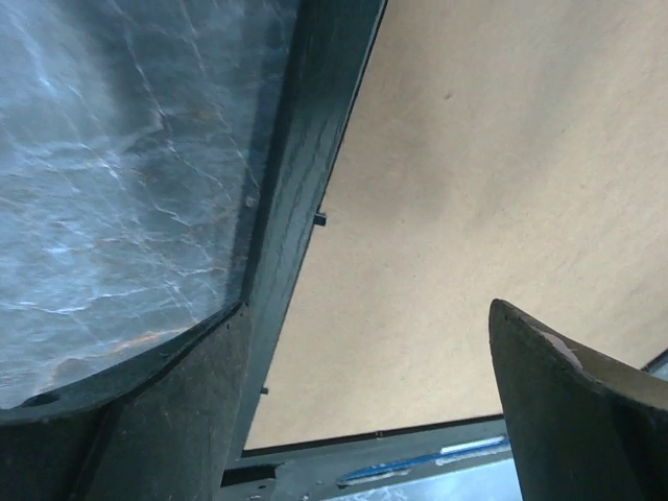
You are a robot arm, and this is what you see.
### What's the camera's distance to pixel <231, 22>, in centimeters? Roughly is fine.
Depth: 11 centimeters.

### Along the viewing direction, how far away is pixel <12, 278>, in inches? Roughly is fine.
6 inches.

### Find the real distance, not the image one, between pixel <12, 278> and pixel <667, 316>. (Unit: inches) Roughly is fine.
About 14 inches.

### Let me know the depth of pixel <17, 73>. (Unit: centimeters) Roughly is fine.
That's 11 centimeters.

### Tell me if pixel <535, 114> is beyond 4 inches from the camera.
Yes

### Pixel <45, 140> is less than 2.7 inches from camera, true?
No

